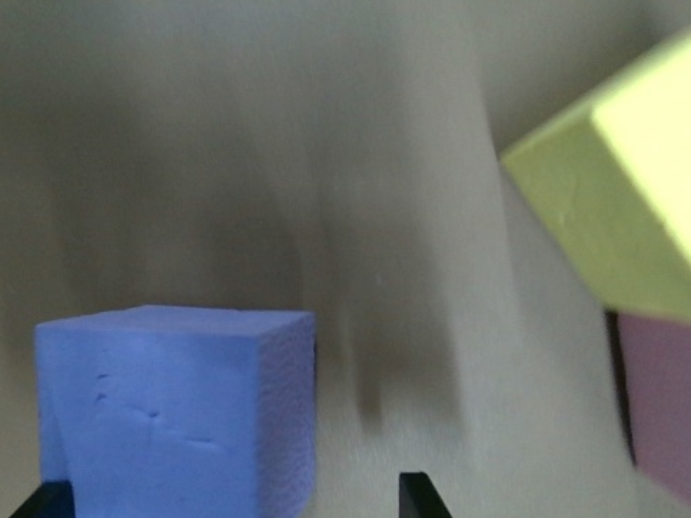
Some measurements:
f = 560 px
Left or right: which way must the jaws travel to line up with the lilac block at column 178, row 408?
left
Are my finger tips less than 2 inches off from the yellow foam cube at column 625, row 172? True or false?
false
